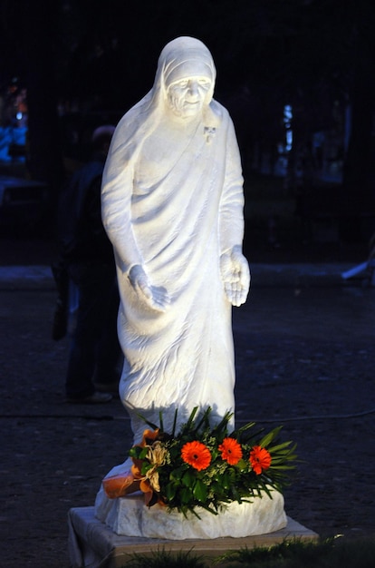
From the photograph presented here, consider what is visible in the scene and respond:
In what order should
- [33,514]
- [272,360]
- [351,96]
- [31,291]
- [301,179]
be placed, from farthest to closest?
[301,179]
[351,96]
[31,291]
[272,360]
[33,514]

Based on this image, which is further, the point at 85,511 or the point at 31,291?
the point at 31,291

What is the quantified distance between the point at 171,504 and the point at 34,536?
2244 mm

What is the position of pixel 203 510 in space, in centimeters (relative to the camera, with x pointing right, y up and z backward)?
(7, -94, -766)

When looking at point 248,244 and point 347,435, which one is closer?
point 347,435

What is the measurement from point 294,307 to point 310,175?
33.7m

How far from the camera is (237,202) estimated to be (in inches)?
331

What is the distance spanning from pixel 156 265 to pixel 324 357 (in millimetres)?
10817

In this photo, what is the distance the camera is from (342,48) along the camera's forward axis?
32269 millimetres

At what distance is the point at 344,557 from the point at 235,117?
57.3 meters

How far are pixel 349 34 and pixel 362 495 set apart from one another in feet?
74.1

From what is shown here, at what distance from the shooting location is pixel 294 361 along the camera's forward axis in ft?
60.4

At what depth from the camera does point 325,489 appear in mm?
11232

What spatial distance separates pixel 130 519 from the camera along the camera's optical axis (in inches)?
305

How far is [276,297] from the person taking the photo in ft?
87.2

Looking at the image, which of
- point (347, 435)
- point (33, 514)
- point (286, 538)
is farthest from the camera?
point (347, 435)

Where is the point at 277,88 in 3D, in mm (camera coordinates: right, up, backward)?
(1668, 3612, -34256)

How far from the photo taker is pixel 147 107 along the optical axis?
26.9 ft

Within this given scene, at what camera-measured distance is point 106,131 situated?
14945 millimetres

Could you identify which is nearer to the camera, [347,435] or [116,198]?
[116,198]

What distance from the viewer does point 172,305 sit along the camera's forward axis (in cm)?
795

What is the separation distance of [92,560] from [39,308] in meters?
16.8

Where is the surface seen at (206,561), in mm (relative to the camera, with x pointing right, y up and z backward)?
(74, -1102, -7374)
